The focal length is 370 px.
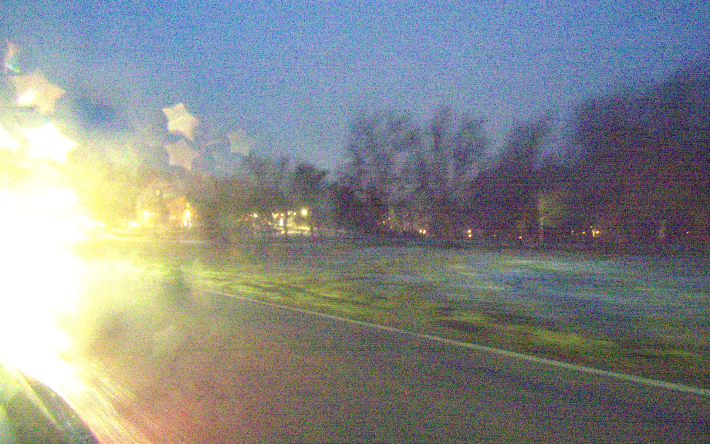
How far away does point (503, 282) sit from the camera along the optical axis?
8.16 meters

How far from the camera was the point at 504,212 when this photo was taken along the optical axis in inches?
1677

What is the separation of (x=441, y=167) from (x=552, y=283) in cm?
1855

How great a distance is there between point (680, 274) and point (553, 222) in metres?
64.6

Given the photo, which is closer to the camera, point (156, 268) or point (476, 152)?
point (156, 268)

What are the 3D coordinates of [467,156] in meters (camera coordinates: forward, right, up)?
(26.59, 8.47, 4.47)

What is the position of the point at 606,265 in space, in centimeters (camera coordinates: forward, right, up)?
(1154, 803, -135)

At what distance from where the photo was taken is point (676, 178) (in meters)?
17.3

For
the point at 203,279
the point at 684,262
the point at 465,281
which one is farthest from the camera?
the point at 684,262

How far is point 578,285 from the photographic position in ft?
24.9

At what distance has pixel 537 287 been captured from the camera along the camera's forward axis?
7363mm

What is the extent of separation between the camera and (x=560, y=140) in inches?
991

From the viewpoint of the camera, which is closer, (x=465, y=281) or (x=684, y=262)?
(x=465, y=281)

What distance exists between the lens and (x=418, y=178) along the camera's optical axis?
84.5ft

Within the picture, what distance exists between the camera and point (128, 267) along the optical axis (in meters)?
14.5

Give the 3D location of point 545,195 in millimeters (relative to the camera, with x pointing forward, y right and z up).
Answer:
(25099, 13333, 1680)

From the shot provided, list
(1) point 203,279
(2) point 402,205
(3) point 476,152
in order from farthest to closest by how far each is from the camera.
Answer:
(2) point 402,205, (3) point 476,152, (1) point 203,279

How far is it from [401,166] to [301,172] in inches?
557

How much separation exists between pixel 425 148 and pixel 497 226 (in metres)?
49.5

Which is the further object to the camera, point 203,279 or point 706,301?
point 203,279

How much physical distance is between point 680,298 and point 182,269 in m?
13.4

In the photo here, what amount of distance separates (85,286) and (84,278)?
233cm

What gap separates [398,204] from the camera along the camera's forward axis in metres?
25.7
